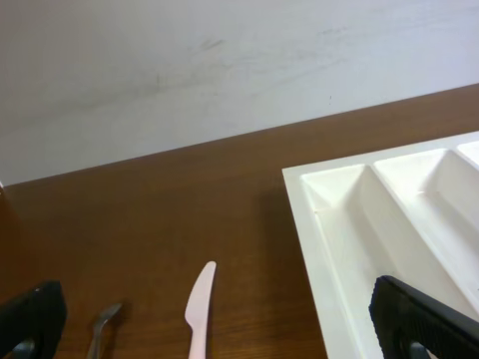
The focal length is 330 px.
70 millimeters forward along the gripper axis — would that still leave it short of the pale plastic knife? yes
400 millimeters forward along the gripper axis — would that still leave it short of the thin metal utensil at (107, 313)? no
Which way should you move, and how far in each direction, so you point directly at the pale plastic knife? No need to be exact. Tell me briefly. Slide 22 millimeters to the left and 164 millimeters down.
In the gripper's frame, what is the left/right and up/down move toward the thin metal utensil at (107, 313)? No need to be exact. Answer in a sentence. 108 millimeters to the left and 178 millimeters down should do it.
